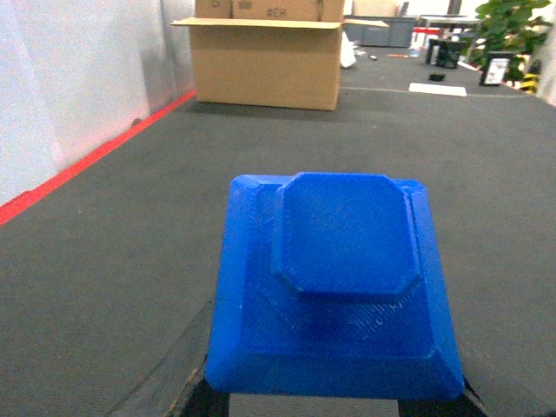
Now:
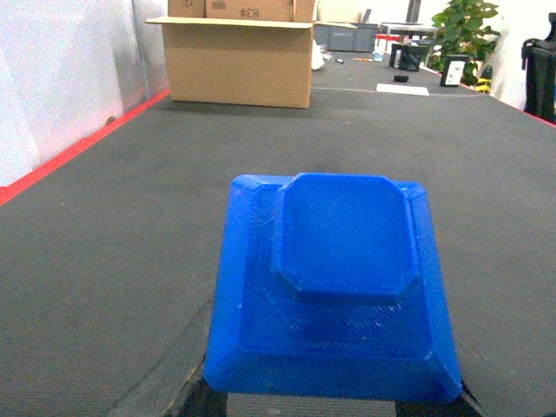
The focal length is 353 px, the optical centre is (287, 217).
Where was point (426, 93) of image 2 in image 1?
[464, 93]
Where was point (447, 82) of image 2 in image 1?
[488, 81]
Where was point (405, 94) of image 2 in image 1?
[440, 94]
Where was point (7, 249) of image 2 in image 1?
[22, 258]
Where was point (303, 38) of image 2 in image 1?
[330, 38]
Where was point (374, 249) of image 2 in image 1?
on the gripper
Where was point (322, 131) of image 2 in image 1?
[347, 136]
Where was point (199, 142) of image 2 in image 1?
[220, 146]
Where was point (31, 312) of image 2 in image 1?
[35, 327]
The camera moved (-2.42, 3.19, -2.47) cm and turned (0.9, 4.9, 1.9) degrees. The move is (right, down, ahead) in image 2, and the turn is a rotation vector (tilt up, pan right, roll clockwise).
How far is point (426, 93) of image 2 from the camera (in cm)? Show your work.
Match in image 1: (464, 93)
Lens distortion: small
With the camera's turn undone = (464, 93) rotated by (-0.9, -4.9, -1.9) degrees = (423, 99)
Shift in y = 99 − 93 = 6 px, too small to triangulate
Depth ≈ 147.2 cm
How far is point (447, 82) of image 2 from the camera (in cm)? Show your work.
Match in image 1: (488, 81)
Lens distortion: small
With the camera's turn undone = (488, 81) rotated by (-0.9, -4.9, -1.9) degrees = (445, 87)
Shift in y = 87 − 82 = 5 px, too small to triangulate
Depth ≈ 161.5 cm
